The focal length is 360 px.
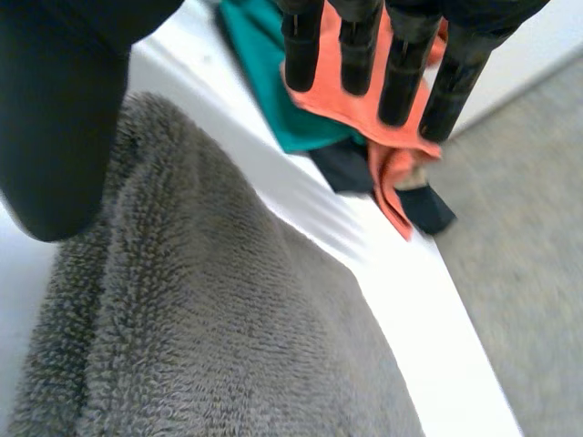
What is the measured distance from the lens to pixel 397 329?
374mm

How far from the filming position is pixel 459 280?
0.67 metres

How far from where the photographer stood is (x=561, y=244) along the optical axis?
0.58m

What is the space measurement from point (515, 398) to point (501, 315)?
12.6cm

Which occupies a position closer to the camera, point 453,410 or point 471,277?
point 453,410

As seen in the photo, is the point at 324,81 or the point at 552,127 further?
the point at 552,127

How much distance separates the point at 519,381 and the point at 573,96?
1.748 feet

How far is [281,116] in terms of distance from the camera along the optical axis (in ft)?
1.32

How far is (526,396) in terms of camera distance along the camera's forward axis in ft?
1.73

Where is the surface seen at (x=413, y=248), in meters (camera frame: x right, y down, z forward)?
(0.202, 0.054, 0.580)

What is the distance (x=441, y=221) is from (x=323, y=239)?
372mm

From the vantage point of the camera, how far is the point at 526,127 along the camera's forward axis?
2.344ft

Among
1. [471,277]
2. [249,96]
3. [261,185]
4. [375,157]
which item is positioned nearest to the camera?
[261,185]

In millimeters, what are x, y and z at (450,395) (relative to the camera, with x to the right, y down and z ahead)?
(176, 196, 386)

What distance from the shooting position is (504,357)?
0.57 m

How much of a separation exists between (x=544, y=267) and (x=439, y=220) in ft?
0.58

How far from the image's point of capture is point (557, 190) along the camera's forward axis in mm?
622
